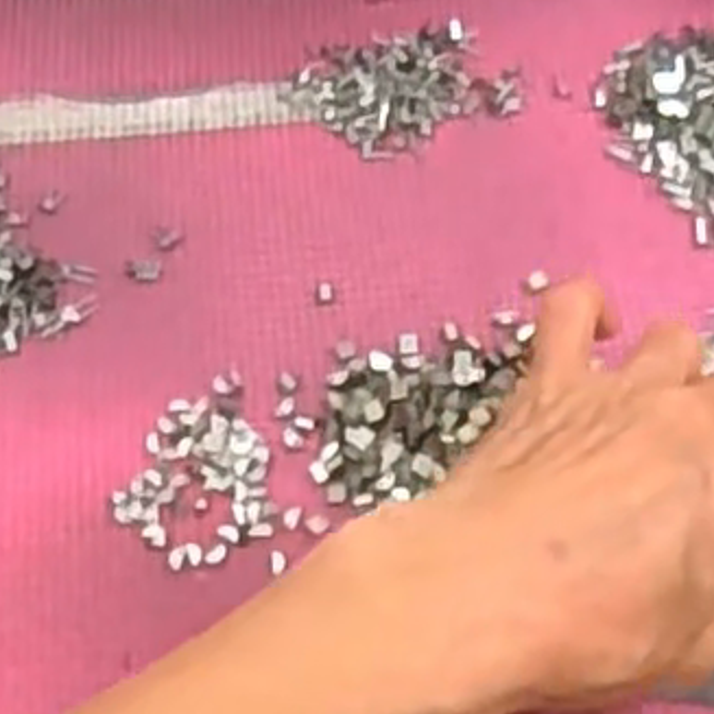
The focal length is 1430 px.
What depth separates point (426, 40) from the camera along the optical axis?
1.577ft

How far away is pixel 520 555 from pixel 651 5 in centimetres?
25.5

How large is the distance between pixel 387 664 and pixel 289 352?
158mm

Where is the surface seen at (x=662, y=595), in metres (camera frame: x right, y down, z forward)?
(0.068, 0.052, 0.317)

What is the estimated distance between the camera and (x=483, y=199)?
1.495ft

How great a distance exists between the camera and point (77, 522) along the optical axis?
0.414 metres

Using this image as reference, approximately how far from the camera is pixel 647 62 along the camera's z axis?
1.561 ft

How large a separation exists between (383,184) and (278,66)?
0.195 feet

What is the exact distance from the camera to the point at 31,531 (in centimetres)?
41.3

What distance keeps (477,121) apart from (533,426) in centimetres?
15.4

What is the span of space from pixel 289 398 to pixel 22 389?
0.079 metres

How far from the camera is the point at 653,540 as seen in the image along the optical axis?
1.037 feet

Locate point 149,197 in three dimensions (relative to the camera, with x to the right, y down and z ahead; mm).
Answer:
(-66, -51, 460)

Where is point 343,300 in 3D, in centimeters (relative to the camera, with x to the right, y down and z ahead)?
(-0.4, -1.8, 44.1)

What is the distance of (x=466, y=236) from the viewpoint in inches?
17.71

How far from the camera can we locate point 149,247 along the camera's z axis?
1.481 ft

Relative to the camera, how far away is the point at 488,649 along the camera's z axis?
297 mm

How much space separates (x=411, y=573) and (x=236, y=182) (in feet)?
0.645
